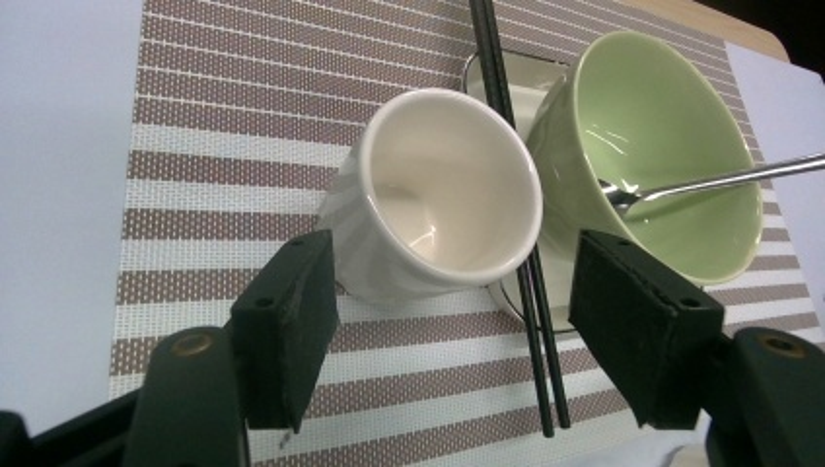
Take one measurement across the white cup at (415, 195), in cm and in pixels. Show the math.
True size ≈ 8.1 cm
Edge pixels: (317, 218), (533, 168)
Apparent size = √((533 - 317)² + (218 - 168)²) = 222 px
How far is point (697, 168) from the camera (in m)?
0.228
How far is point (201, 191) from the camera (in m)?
0.161
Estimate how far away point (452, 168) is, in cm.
16.4
